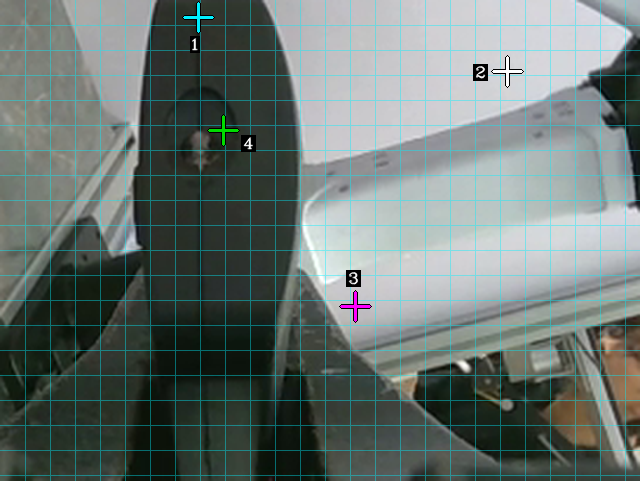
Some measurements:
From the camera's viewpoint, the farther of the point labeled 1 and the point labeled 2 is the point labeled 2.
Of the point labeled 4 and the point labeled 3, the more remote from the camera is the point labeled 3.
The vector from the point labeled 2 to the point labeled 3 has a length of 27.3 cm.
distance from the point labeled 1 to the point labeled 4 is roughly 1.1 cm
